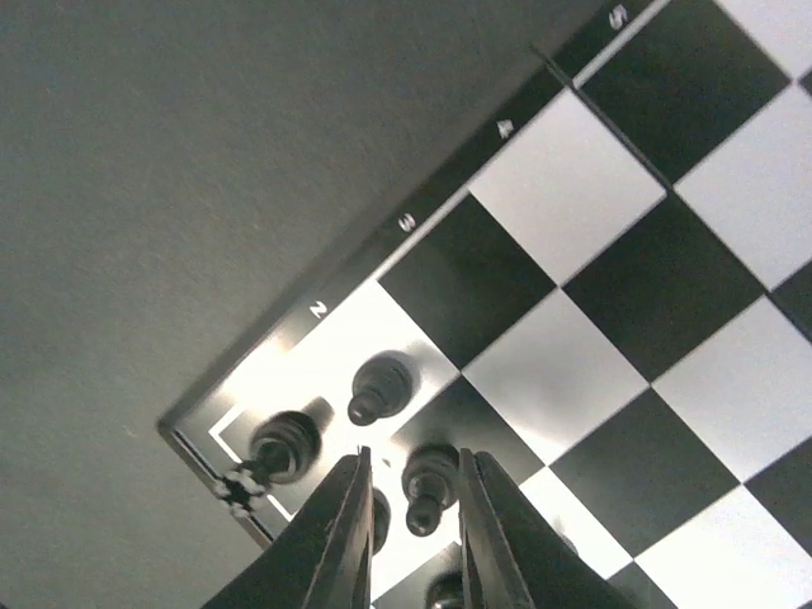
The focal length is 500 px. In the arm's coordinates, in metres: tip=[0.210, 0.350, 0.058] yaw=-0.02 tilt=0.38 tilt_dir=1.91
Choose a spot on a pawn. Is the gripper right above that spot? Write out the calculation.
Pawn: at (382, 383)
Where the gripper would land: (431, 424)
Gap right in the picture: about -0.010 m
Gap up in the picture: about 0.013 m
Picture right, in the arm's axes = (cos(yaw), sin(yaw)) = (cos(-0.02), sin(-0.02)) = (1.000, -0.020)
Picture up, in the arm's axes = (-sin(yaw), cos(yaw)) = (0.020, 1.000)
Move = gap right * picture right + gap up * picture up = -0.010 * (1.000, -0.020) + 0.013 * (0.020, 1.000) = (-0.010, 0.013) m
New position = tip + move = (0.210, 0.350) + (-0.010, 0.013) = (0.200, 0.363) m
Length of the move = sqrt((-0.010)^2 + 0.013^2) = 0.016 m
Lined up (within 0.02 m)? 0.016 < 0.02, so yes
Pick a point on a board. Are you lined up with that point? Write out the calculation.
Board: at (588, 291)
Where the gripper would land: (431, 424)
Gap right in the picture: about 0.037 m
Gap up in the picture: about 0.035 m
Picture right, in the arm's axes = (cos(yaw), sin(yaw)) = (cos(-0.02), sin(-0.02)) = (1.000, -0.020)
Picture up, in the arm's axes = (-sin(yaw), cos(yaw)) = (0.020, 1.000)
Move = gap right * picture right + gap up * picture up = 0.037 * (1.000, -0.020) + 0.035 * (0.020, 1.000) = (0.038, 0.034) m
New position = tip + move = (0.210, 0.350) + (0.038, 0.034) = (0.248, 0.384) m
Length of the move = sqrt(0.038^2 + 0.034^2) = 0.051 m
Lined up (within 0.02 m)? 0.051 >= 0.02, so no
